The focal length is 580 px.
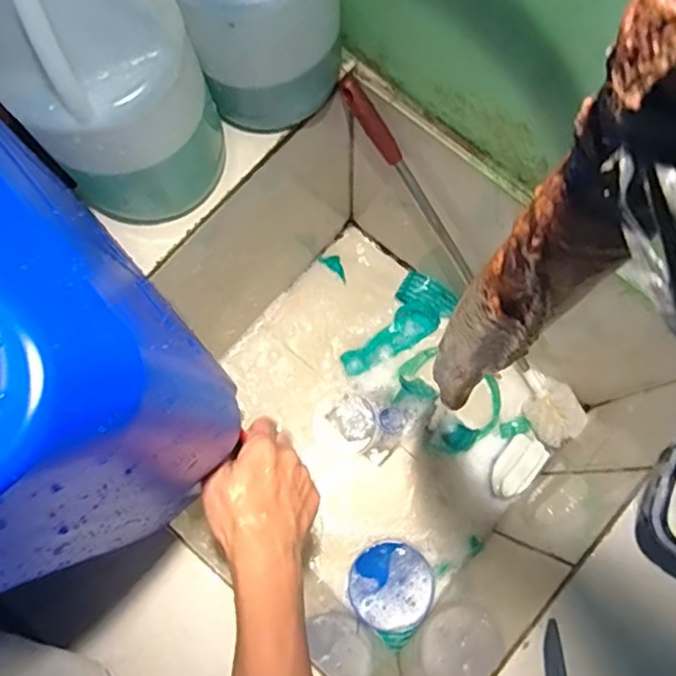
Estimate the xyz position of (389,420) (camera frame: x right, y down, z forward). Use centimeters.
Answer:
(8.2, 13.2, 91.4)

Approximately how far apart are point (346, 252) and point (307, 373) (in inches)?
8.41

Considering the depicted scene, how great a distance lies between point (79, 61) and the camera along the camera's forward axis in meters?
0.41

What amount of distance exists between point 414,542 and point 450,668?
0.573ft

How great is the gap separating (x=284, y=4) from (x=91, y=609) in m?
0.53

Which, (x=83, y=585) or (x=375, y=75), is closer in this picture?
(x=83, y=585)

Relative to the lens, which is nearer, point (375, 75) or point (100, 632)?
point (100, 632)

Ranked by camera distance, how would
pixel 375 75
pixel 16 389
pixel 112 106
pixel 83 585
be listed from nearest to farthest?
pixel 16 389 < pixel 112 106 < pixel 83 585 < pixel 375 75

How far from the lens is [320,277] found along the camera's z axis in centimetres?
96.8

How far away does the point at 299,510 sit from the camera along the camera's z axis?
0.45 m

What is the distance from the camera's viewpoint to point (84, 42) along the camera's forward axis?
41.0 centimetres

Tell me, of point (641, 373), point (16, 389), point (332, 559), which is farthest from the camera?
point (332, 559)

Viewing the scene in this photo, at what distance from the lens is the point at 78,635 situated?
0.50m

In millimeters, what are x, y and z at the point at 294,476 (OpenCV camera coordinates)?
(-34, 111, 460)

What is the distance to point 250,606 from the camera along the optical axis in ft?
1.30

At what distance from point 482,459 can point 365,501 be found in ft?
0.63

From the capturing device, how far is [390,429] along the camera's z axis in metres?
0.91

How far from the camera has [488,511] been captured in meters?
0.85

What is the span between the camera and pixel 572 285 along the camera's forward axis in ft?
0.64

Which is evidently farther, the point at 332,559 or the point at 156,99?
the point at 332,559

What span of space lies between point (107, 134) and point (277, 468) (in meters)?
0.28

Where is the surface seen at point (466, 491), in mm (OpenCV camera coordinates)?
(196, 234, 873)

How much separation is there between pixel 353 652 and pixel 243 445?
20.08 inches
